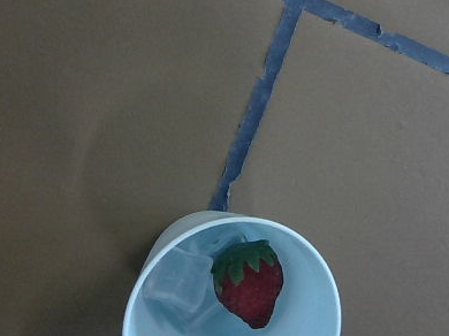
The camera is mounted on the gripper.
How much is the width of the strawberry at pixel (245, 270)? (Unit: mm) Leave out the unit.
32
